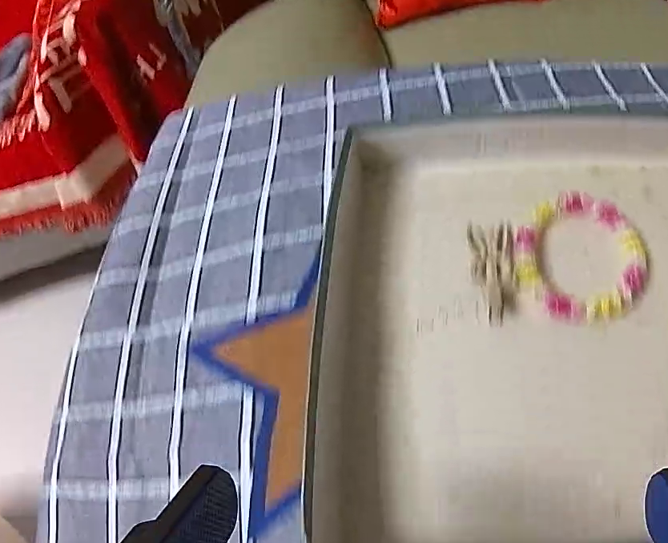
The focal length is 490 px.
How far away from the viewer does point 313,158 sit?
0.31 meters

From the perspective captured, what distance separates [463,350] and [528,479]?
0.199 feet

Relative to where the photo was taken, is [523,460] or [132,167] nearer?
[523,460]

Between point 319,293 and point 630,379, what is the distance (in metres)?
0.13

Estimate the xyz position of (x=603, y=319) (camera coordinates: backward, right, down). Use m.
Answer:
(-0.188, 0.114, 0.019)

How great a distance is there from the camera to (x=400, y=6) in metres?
0.63

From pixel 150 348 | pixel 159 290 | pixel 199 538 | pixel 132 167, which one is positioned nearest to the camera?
pixel 199 538

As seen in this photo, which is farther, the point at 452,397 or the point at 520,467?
the point at 452,397

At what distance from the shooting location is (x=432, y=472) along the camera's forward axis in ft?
0.57

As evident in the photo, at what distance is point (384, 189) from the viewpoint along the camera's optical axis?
27.0 cm

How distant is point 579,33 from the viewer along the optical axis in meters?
0.51

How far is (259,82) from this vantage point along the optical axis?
49.7 cm

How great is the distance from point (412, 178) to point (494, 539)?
19.0 cm

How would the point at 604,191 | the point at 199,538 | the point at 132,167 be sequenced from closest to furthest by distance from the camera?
the point at 199,538 → the point at 604,191 → the point at 132,167

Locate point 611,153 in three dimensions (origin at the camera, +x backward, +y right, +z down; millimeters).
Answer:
(-242, 152, -71)

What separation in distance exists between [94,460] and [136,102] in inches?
24.48

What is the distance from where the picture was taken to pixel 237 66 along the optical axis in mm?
532

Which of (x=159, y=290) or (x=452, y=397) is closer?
(x=452, y=397)

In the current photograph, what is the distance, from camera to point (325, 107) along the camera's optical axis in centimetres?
34.4

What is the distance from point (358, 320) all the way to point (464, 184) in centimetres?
9.8

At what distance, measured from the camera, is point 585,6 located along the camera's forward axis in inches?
21.73

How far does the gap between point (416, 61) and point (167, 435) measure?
0.52 meters

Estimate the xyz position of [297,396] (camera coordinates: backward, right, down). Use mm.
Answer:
(-212, -17, 54)
